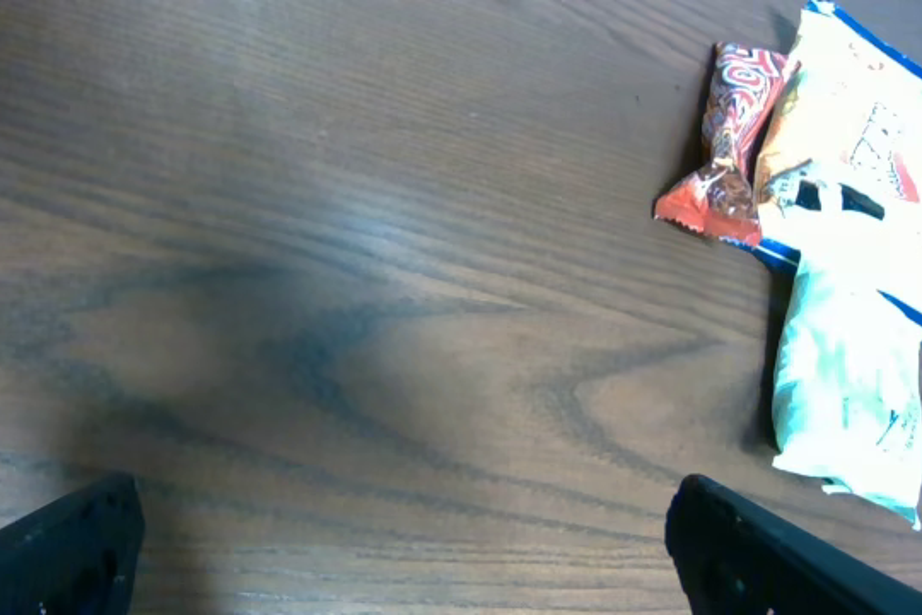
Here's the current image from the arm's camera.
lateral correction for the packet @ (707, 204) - Right
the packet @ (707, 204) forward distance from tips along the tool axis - 21 cm
